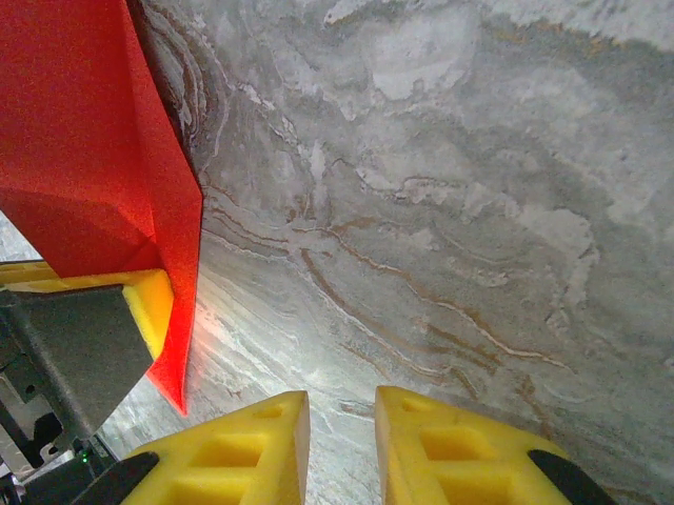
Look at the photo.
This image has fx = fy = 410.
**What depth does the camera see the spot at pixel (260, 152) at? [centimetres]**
12.4 centimetres

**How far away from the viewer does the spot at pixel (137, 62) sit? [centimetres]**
15.5 centimetres

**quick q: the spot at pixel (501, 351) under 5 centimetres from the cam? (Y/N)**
N

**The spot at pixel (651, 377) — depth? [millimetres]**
68 millimetres

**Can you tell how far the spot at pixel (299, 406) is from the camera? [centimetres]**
8.1 centimetres

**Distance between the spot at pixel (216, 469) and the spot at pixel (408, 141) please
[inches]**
2.8 inches

